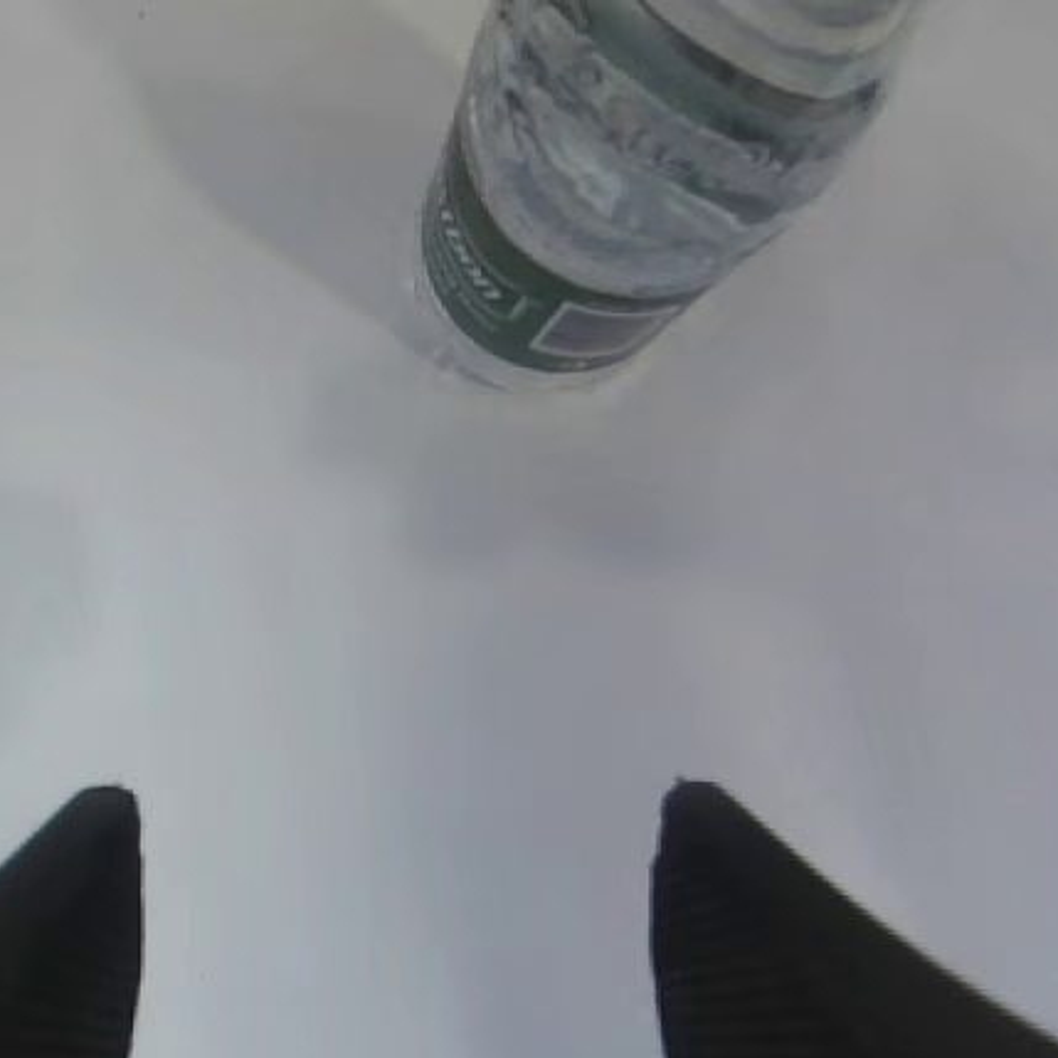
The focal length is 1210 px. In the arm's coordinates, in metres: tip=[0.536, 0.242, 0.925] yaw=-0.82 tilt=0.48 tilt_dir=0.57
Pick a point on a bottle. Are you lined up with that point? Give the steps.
Bottle: at (635, 141)
Spot straight below the gripper: (326, 765)
Offset right in the image ≈ 0.035 m
Offset up in the image ≈ 0.090 m
Image right, in the arm's axes = (cos(yaw), sin(yaw)) = (cos(-0.82), sin(-0.82)) = (0.682, -0.731)
Image up, in the arm's axes = (-sin(yaw), cos(yaw)) = (0.731, 0.682)
Move = offset right × image right + offset up × image up = 0.035 × (0.682, -0.731) + 0.090 × (0.731, 0.682) = (0.090, 0.036) m
New position = tip + move = (0.536, 0.242) + (0.090, 0.036) = (0.626, 0.278) m
Length of the move = √(0.090² + 0.036²) = 0.097 m
Lined up (within 0.02 m)? 0.097 ≥ 0.02, so no
